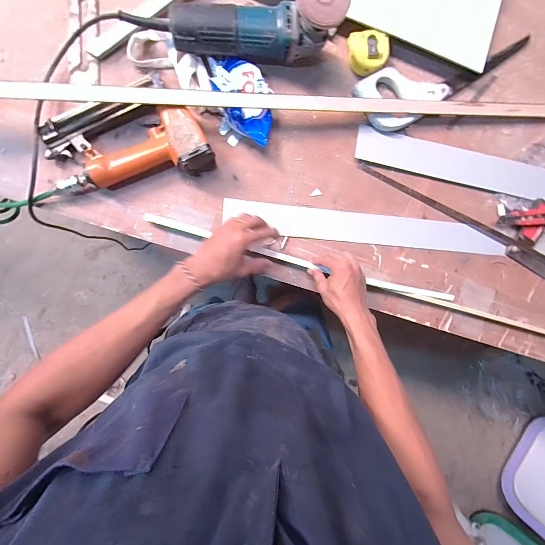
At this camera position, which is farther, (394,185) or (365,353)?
(394,185)

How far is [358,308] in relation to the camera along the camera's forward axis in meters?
0.44

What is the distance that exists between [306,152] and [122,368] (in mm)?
456

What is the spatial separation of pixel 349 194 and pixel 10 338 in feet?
5.28

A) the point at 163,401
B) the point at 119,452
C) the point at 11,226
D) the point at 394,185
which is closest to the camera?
the point at 119,452

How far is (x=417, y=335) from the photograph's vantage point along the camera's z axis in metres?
1.53

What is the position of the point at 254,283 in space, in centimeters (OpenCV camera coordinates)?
(-8.7, 5.2, 136.8)

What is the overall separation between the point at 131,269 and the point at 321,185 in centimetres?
111.1

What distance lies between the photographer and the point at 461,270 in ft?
1.87

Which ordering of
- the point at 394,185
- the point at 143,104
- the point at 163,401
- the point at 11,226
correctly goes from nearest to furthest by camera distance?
1. the point at 163,401
2. the point at 143,104
3. the point at 394,185
4. the point at 11,226

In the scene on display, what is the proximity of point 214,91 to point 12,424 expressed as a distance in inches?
19.71

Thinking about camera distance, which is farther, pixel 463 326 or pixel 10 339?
pixel 10 339

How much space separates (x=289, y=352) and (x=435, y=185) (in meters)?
0.44

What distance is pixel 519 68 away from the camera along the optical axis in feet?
1.82

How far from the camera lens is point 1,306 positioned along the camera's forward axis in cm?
128.1

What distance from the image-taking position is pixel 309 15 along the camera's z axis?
1.310ft

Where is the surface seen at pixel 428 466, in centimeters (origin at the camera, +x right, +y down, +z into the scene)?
(18.6, 23.0, 34.0)

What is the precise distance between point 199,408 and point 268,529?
0.372ft

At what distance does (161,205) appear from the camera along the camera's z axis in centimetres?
49.7

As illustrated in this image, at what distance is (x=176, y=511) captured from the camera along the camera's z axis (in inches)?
6.08

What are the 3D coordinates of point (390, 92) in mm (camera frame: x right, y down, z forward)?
(215, -329, 523)

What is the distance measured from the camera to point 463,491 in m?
1.50

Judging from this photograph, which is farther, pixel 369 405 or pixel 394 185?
pixel 394 185
